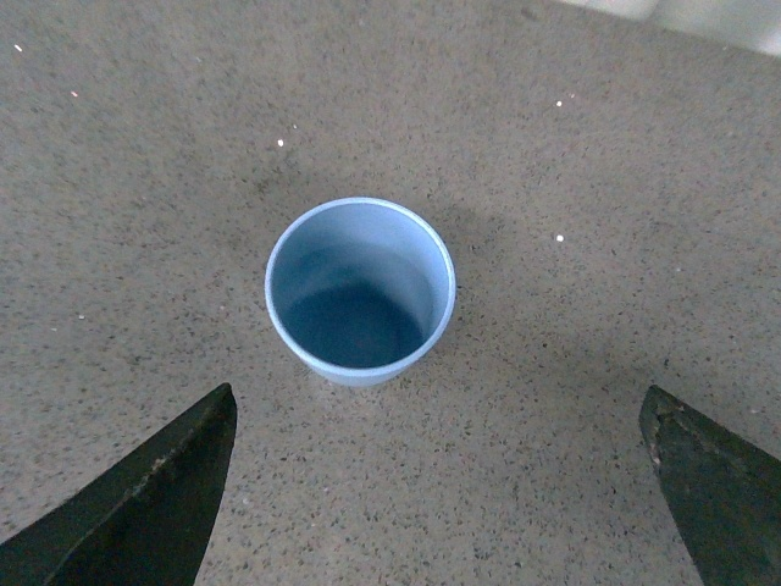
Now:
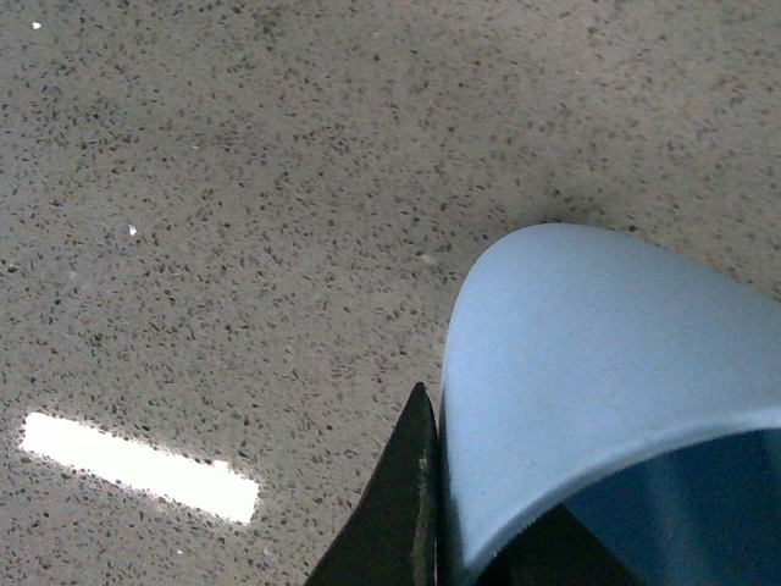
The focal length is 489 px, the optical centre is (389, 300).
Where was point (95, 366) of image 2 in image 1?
[132, 378]
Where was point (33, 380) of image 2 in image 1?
[83, 389]
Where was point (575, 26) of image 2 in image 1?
[422, 191]
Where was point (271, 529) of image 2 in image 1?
[250, 483]
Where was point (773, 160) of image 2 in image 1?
[525, 254]
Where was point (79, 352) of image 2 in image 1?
[121, 368]
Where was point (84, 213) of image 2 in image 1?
[136, 282]
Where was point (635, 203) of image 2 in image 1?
[461, 274]
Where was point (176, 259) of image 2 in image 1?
[196, 308]
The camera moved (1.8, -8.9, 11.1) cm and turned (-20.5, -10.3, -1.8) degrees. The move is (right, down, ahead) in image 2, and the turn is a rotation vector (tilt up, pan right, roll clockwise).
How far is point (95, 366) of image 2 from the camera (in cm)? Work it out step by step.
Match in image 1: (132, 378)
Lens distortion: small
With the camera's turn undone = (132, 378) rotated by (20.5, 10.3, 1.8) degrees = (235, 195)
Parallax in y = 195 - 366 = -171 px
Pixels from centre = 195 - 300 = -105 px
Depth = (focal length × move down - pixels from centre × move ahead) / parallax = (489 × (-8.9) - (-105) × 11.1) / (-171) = (-4352.1 - (-1165.5)) / (-171) = -3186.6 / (-171) = 18.6 cm
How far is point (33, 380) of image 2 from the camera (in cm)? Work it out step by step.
Match in image 1: (83, 389)
Lens distortion: small
With the camera's turn undone = (83, 389) rotated by (20.5, 10.3, 1.8) degrees = (194, 204)
Parallax in y = 204 - 380 = -176 px
Pixels from centre = 204 - 300 = -96 px
Depth = (focal length × move down - pixels from centre × move ahead) / parallax = (489 × (-8.9) - (-96) × 11.1) / (-176) = (-4352.1 - (-1065.6)) / (-176) = -3286.5 / (-176) = 18.7 cm
